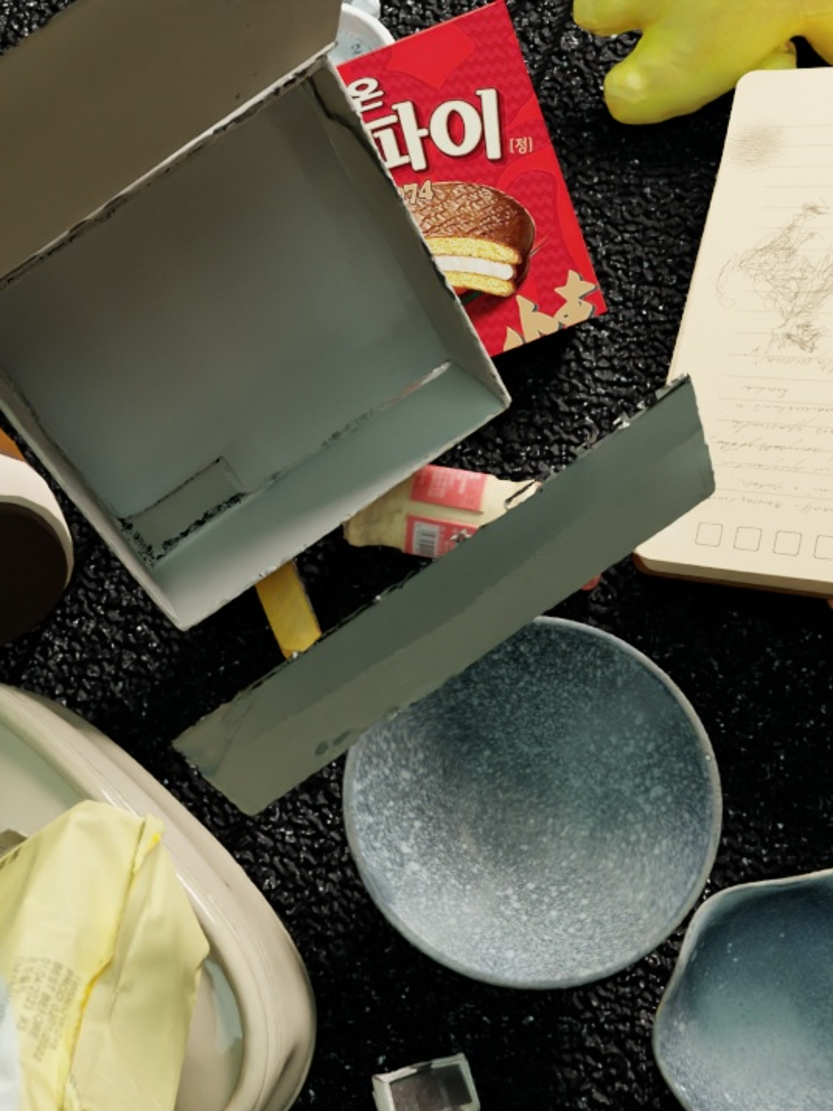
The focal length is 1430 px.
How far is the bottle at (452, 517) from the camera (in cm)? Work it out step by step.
Endpoints: (345, 539), (538, 483)
Actual span: about 8.3 cm
Span in pixels = sqrt((538 - 345)^2 + (539 - 483)^2) = 201 px
Distance = focal length * actual span / span in pixels = 1430 * 8.3 / 201 = 59.0 cm
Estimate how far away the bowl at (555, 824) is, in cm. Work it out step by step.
Endpoints: (384, 917), (694, 710)
Actual span: about 14.3 cm
Span in pixels = sqrt((694 - 384)^2 + (917 - 710)^2) = 373 px
Distance = focal length * actual span / span in pixels = 1430 * 14.3 / 373 = 54.8 cm
